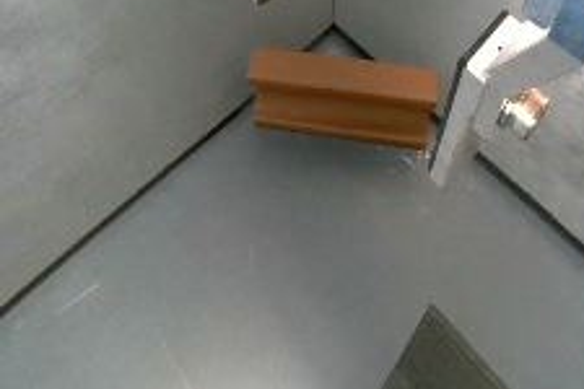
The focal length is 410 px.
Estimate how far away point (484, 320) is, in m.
0.28
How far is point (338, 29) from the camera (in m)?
0.41
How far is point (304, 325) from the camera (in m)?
0.28
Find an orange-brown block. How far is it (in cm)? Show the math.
Position in the image: (325, 94)
Opposite edges: (253, 83), (433, 109)
Apparent size = √((433 - 253)² + (109 - 83)²) = 182 px
True size ≈ 14.4 cm
Distance = focal length · true size / apparent size = 410 · 14.4 / 182 = 32.4 cm
